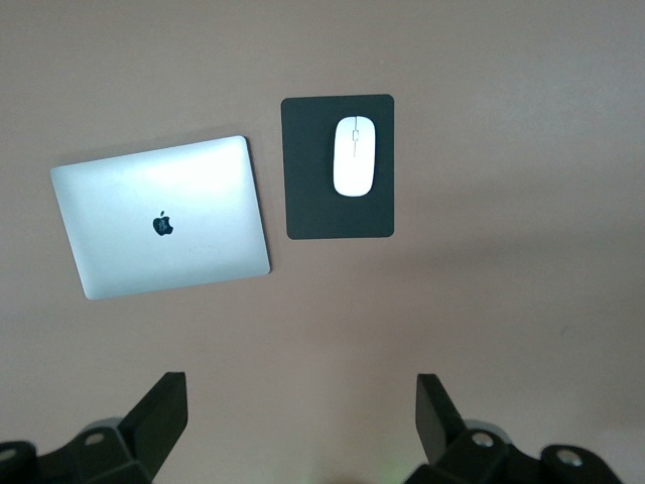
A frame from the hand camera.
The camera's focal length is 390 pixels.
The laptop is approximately 21.2 centimeters in width.
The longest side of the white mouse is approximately 11.3 centimeters.
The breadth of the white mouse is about 5.8 centimeters.
